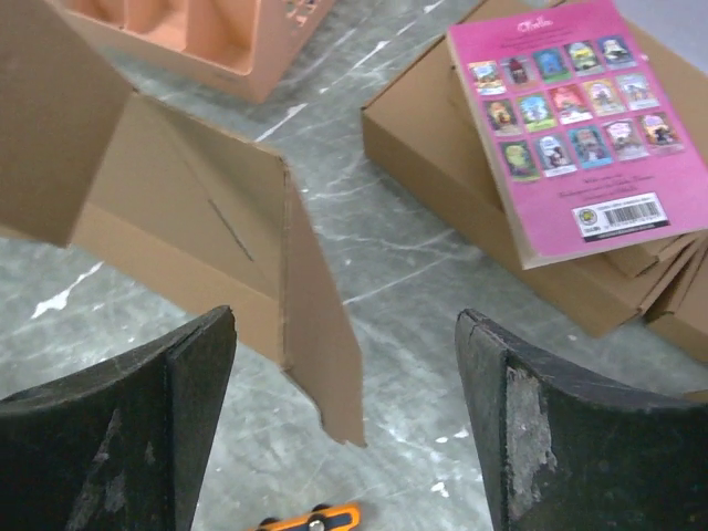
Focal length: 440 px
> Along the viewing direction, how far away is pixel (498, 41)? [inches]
12.8 inches.
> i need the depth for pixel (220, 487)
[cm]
It's 32.5 centimeters away.
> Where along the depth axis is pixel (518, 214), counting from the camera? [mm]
About 271 millimeters from the camera.
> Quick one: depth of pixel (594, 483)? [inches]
Depth: 2.4 inches.
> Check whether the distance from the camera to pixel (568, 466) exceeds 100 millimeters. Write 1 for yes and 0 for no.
0
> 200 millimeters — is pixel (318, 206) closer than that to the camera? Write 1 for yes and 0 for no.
0
